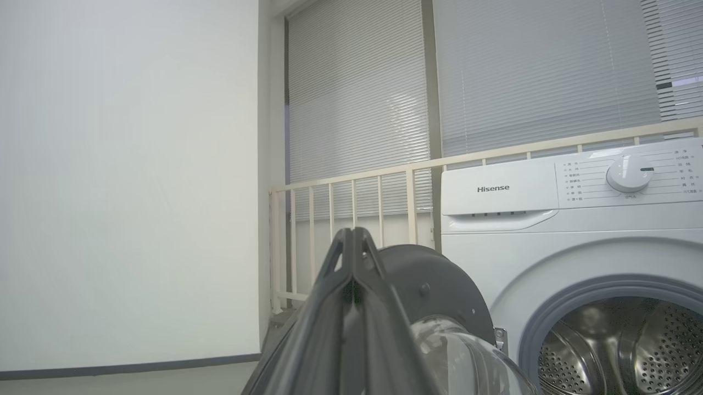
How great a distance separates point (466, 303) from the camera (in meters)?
0.358
